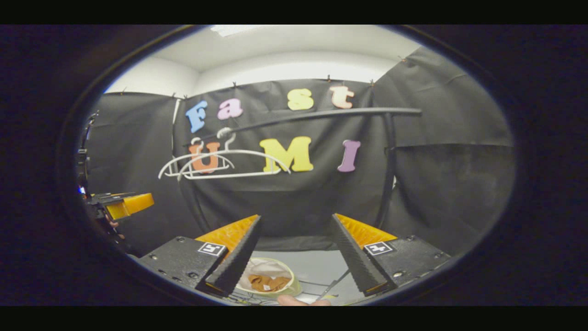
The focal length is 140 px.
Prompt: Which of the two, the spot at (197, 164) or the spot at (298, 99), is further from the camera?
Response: spot at (197, 164)

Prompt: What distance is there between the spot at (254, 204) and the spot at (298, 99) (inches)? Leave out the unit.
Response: 39.4

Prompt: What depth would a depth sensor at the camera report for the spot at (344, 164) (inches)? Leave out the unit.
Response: 38.5

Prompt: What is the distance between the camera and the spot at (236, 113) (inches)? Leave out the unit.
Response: 34.0

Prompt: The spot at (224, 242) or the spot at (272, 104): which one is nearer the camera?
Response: spot at (224, 242)

